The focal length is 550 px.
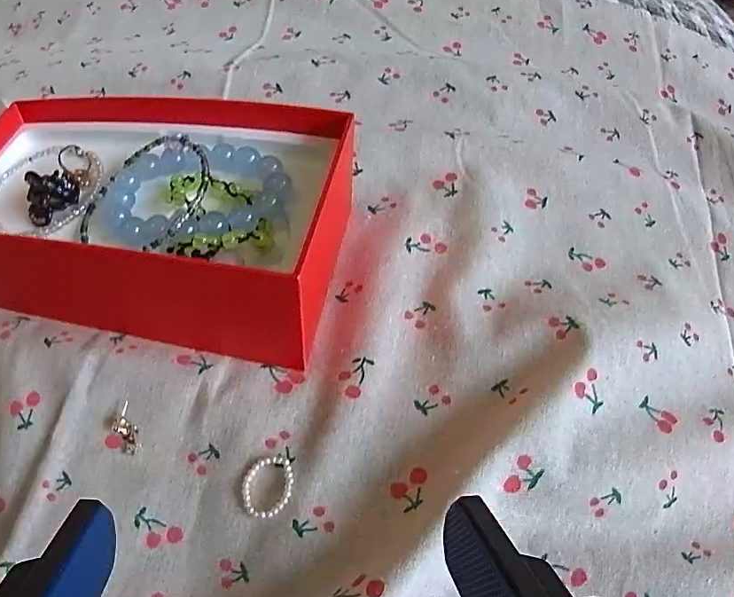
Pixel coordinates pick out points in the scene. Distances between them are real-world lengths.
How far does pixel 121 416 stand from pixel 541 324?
167mm

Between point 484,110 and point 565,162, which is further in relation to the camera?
point 484,110

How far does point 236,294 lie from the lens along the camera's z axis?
0.173 m

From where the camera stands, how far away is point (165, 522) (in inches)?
6.69

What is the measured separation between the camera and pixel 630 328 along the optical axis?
0.206 m

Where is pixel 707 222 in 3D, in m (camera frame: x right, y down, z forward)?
(0.190, -0.047, 0.260)

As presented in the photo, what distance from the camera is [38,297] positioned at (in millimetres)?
200

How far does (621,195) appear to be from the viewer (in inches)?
10.45

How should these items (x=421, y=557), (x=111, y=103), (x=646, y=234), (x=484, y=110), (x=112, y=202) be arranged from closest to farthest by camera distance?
(x=421, y=557) → (x=112, y=202) → (x=111, y=103) → (x=646, y=234) → (x=484, y=110)

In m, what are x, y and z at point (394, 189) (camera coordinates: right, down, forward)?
(0.014, -0.053, 0.264)

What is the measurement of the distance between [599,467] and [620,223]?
0.445ft

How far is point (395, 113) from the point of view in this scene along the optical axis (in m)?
0.291

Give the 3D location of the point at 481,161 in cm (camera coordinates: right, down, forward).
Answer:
(6.0, -7.0, 27.0)

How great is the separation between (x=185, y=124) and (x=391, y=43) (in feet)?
0.594

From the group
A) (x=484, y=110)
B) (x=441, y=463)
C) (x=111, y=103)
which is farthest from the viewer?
(x=484, y=110)

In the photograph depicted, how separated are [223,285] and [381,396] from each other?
0.229ft

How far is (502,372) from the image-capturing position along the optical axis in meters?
0.201

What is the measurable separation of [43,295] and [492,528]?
0.193 metres

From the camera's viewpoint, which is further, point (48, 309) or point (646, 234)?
point (646, 234)

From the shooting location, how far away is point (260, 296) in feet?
0.568

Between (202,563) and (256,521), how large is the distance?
24 mm

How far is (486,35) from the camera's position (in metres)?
0.346
